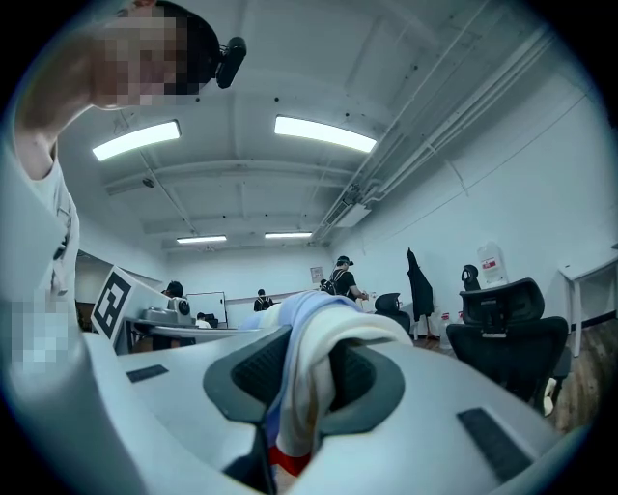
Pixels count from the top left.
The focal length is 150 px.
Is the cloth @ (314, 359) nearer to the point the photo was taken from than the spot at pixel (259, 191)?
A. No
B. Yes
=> B
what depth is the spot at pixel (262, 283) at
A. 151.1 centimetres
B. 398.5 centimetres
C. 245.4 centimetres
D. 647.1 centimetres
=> B
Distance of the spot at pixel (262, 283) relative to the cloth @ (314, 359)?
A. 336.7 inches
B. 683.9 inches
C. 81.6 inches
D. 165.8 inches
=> D
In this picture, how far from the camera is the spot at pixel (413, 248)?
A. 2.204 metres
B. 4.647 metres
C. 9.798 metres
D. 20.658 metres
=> A
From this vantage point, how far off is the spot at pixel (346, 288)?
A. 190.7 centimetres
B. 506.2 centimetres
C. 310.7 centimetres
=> A
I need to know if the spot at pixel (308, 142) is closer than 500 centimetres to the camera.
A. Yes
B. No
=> A
